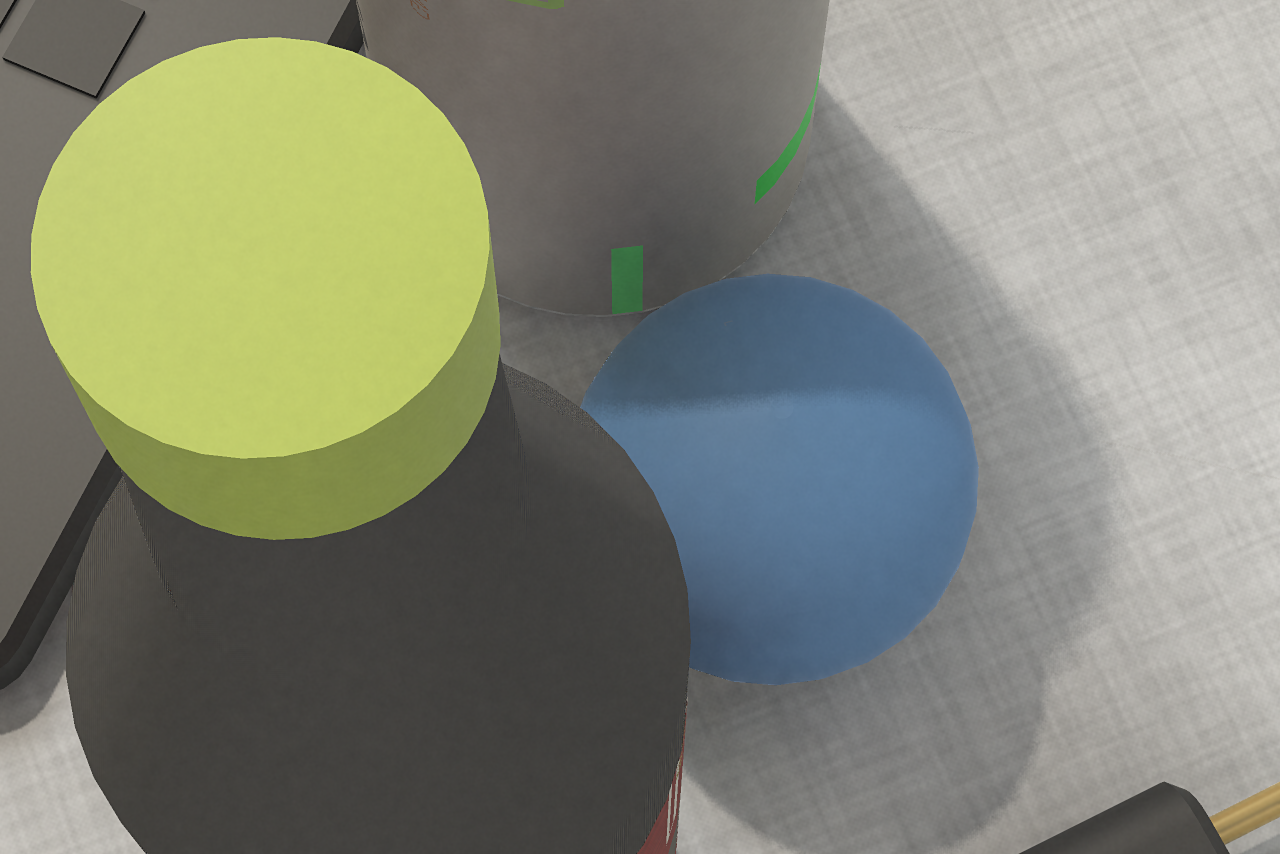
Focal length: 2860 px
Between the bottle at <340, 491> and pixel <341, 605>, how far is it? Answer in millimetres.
The segment joining pixel <341, 605> and the bottle at <340, 491> has a length of 25 mm.
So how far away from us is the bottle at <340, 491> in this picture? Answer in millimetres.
Measured from the camera, the bottle at <340, 491> is 191 mm away.
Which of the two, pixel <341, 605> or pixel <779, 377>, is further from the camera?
Out of pixel <341, 605> and pixel <779, 377>, the one further from the camera is pixel <779, 377>.
